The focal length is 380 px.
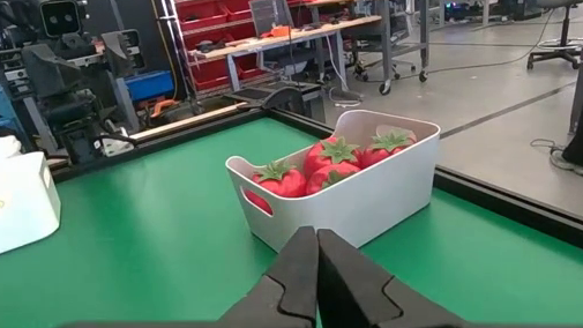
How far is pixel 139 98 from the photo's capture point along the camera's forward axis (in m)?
3.317

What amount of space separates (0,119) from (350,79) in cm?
323.3

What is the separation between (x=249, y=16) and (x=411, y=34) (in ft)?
5.587

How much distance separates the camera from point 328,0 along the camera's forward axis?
3624mm

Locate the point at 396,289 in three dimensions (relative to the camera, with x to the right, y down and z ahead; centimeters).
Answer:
(2.0, 2.4, 7.0)

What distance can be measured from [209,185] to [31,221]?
0.226m

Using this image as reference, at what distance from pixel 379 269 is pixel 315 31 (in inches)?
137.56

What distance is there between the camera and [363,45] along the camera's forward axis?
3.886 m

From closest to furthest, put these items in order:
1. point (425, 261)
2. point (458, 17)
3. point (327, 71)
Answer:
point (425, 261) < point (327, 71) < point (458, 17)

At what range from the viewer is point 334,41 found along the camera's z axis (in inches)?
146.14

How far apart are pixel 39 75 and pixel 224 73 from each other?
3.539 metres

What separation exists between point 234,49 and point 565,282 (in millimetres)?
3239

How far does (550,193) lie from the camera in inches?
73.26

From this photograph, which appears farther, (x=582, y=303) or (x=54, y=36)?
(x=54, y=36)

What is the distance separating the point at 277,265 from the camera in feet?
0.261

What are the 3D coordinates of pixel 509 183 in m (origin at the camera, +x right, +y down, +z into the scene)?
(1.152, 0.102, 1.999)

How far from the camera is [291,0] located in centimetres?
385.0

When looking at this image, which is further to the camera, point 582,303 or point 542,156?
point 542,156

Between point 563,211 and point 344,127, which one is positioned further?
point 344,127

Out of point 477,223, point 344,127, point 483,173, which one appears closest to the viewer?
point 477,223

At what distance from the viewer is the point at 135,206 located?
51.3 centimetres

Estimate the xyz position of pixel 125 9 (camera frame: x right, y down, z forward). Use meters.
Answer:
(-1.590, -1.471, 3.589)

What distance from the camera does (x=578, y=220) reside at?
0.323 m
